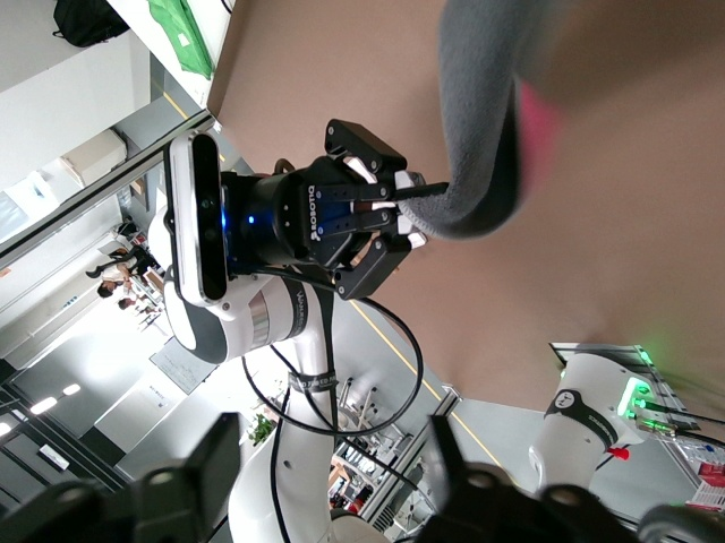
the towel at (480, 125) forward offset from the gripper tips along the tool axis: 9.6 centimeters.
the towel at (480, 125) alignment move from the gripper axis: 7.6 centimeters to the right, then 13.3 centimeters up.
